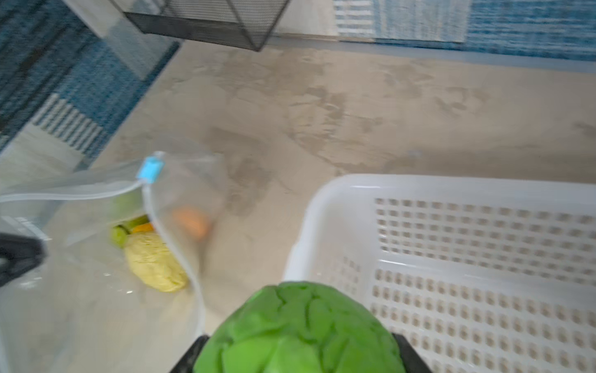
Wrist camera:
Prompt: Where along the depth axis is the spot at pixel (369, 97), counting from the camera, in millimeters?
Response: Looks like 394 mm.

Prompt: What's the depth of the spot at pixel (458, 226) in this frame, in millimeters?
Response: About 210 mm.

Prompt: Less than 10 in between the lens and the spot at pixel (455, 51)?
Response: no

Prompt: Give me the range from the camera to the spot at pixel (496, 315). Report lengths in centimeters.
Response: Somewhere near 23.4 cm.

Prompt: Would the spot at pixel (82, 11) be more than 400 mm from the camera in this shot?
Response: yes

